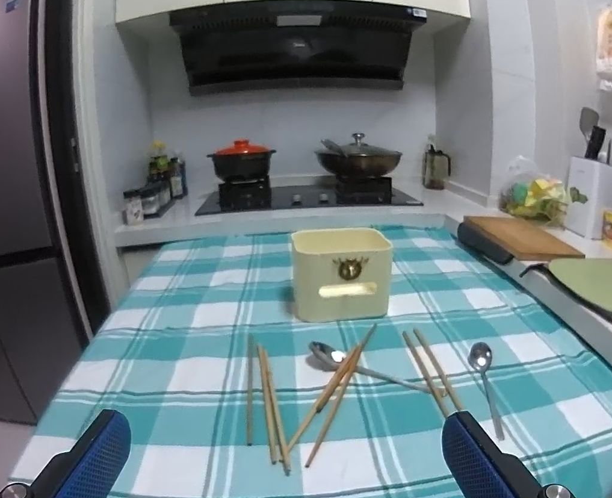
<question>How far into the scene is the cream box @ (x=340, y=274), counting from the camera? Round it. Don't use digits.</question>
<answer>fifty-nine centimetres</answer>
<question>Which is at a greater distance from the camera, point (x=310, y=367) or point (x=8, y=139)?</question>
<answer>point (x=8, y=139)</answer>
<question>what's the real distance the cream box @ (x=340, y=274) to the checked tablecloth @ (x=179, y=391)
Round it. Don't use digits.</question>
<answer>thirty centimetres</answer>
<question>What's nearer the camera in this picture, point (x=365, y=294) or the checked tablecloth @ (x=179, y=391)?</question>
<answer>the checked tablecloth @ (x=179, y=391)</answer>
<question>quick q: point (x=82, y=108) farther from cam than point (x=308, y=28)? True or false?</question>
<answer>false</answer>
